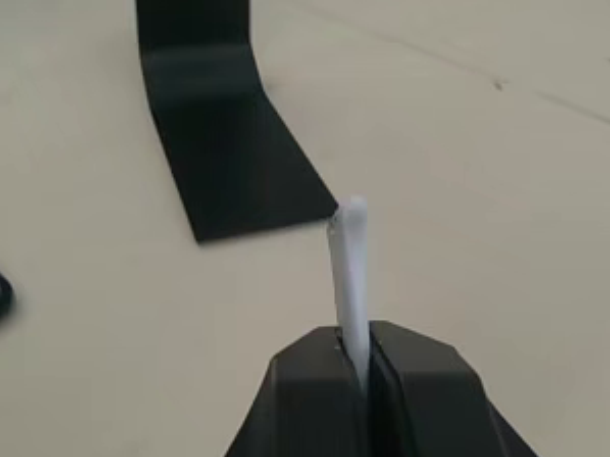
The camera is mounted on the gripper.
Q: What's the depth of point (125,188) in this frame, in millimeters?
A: 319 mm
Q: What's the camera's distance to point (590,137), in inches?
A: 14.2 in
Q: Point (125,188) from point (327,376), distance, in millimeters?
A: 255 mm
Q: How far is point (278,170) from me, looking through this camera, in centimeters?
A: 32.8 cm
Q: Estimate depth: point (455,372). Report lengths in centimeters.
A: 7.7 cm
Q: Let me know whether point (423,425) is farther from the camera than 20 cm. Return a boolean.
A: false
